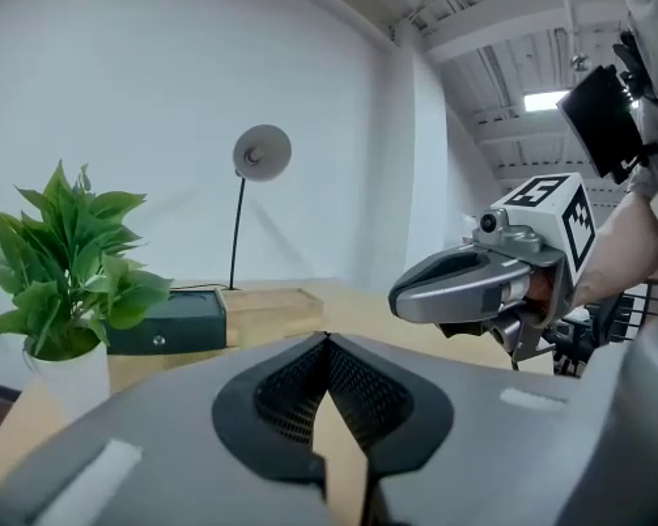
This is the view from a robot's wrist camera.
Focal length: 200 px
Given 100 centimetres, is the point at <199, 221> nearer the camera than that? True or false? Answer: True.
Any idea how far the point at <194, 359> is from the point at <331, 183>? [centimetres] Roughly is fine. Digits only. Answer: 95
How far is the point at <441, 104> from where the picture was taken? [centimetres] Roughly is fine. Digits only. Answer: 117
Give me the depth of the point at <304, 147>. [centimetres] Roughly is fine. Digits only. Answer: 85
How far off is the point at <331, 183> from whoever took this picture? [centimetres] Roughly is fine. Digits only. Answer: 99
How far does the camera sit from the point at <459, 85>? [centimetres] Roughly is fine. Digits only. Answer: 152
